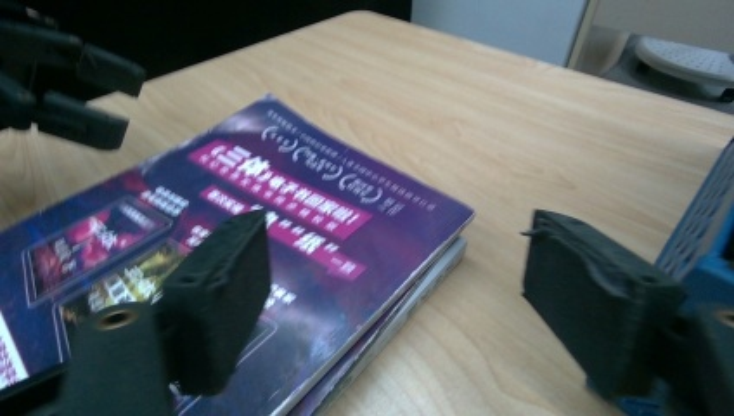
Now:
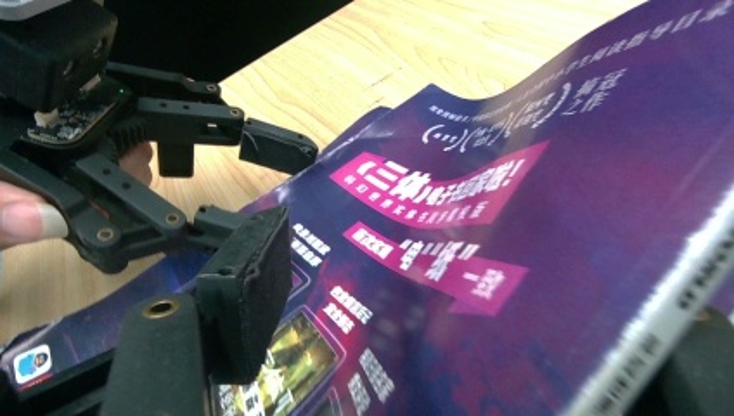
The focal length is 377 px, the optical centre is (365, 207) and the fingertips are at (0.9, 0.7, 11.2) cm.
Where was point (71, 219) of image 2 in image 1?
out of view
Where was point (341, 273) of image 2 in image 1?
[200, 218]
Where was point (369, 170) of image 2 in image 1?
[220, 152]
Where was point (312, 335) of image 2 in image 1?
[176, 257]
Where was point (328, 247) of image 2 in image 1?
[187, 200]
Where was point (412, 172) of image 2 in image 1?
[255, 156]
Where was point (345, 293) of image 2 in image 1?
[205, 230]
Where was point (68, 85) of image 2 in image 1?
out of view
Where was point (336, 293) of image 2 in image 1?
[197, 230]
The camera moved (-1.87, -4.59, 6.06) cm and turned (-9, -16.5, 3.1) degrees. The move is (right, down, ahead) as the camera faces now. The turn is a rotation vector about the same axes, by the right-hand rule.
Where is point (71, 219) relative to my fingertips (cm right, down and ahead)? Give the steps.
Same point in image 1: out of view, so can't triangulate
Depth: about 13.3 cm
Right of the camera = (x - centre x) * depth / focal length = (71 - 365) * 13.3 / 377 = -10.4 cm
Down from the camera = (y - centre y) * depth / focal length = (219 - 207) * 13.3 / 377 = 0.4 cm
From the fingertips = (right, down, depth) - fingertips = (-10.4, 0.4, 13.3) - (0.9, 0.7, 11.2) = (-11.3, -0.3, 2.1) cm
Between the fingers? no
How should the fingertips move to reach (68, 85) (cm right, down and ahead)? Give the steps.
Same point in image 1: out of view, so can't triangulate
Depth: about 14.6 cm
Right of the camera = (x - centre x) * depth / focal length = (68 - 365) * 14.6 / 377 = -11.5 cm
Down from the camera = (y - centre y) * depth / focal length = (85 - 207) * 14.6 / 377 = -4.7 cm
From the fingertips = (right, down, depth) - fingertips = (-11.5, -4.7, 14.6) - (0.9, 0.7, 11.2) = (-12.4, -5.4, 3.4) cm
Between the fingers? no
